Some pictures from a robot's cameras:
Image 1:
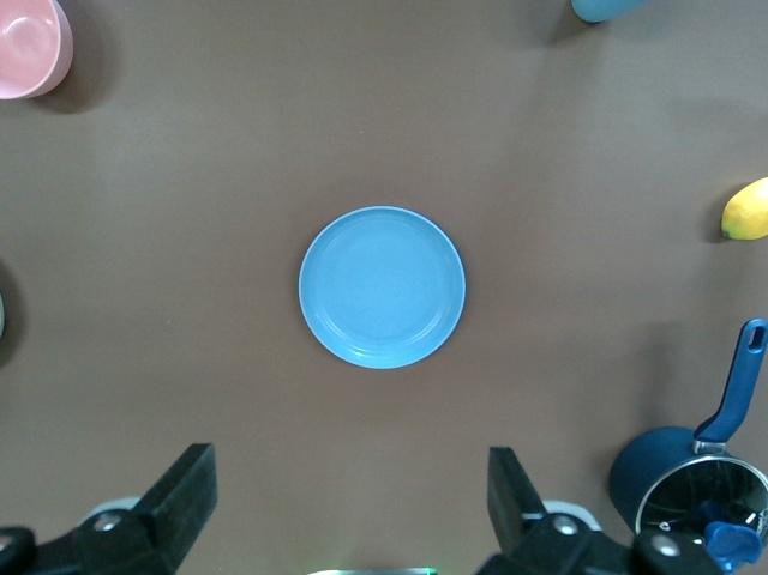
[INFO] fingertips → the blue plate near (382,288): 41.9 cm.
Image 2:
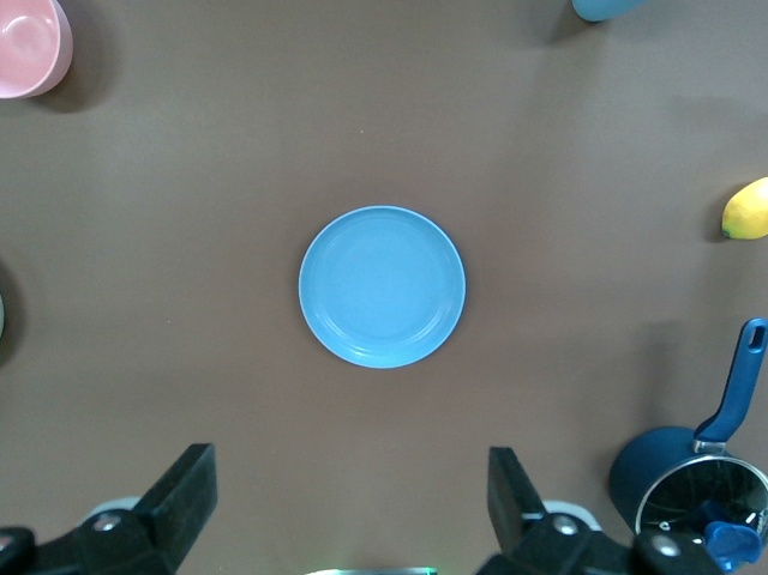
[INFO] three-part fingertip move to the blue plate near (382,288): Right by 0.9 cm, then up by 1.3 cm, then forward by 41.9 cm.
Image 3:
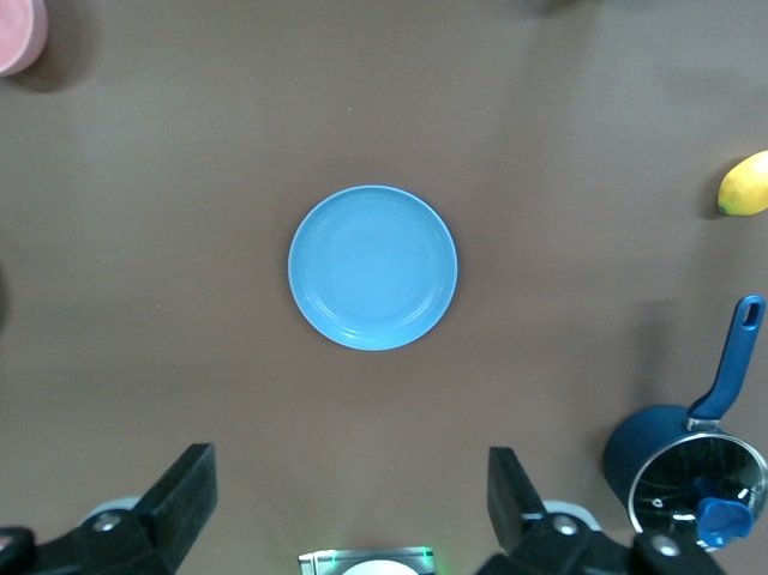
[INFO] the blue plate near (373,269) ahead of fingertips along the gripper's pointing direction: 41.3 cm.
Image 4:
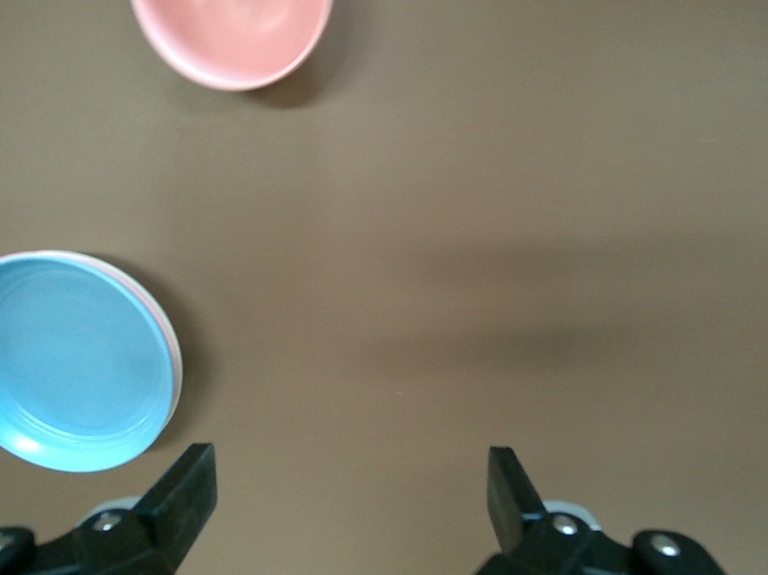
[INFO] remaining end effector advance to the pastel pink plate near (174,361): 23.4 cm.
